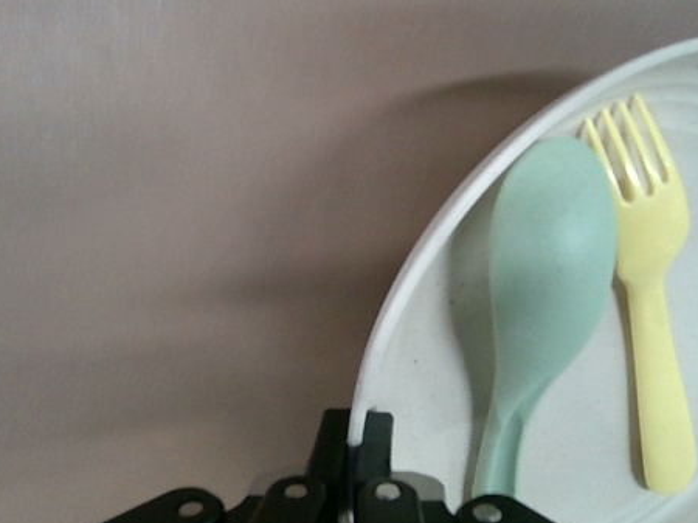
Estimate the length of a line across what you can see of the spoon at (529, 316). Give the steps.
Physical span ≈ 2.8 cm
Opposite edges: (493, 314), (597, 321)
Span in pixels = √((597 - 493)² + (321 - 314)²) = 104 px
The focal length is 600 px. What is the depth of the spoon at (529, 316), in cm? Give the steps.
Distance from the camera = focal length · physical span / span in pixels = 600 · 2.8 / 104 = 16.2 cm
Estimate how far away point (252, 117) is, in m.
0.20
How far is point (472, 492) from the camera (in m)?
0.18
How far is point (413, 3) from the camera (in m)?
0.19
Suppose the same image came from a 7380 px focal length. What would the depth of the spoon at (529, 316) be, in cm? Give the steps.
Distance from the camera = focal length · physical span / span in pixels = 7380 · 2.8 / 104 = 198.7 cm
